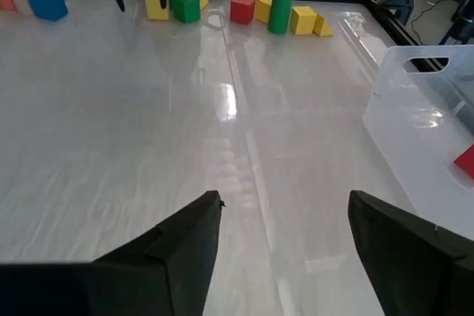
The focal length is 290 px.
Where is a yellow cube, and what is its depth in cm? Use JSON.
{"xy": [159, 16], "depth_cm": 43.6}
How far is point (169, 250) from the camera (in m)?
0.062
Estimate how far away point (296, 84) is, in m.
0.370
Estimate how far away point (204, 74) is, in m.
0.363
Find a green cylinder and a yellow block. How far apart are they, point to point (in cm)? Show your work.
Green cylinder: pixel (279, 16), depth: about 42.9 cm
Yellow block: pixel (303, 14), depth: about 43.7 cm
Offset across the image: about 3.8 cm
Depth offset = 43.7 - 42.9 = 0.8 cm
Total distance = sqrt(offset across the image^2 + depth offset^2) = sqrt(3.8^2 + 0.8^2) = 3.9 cm
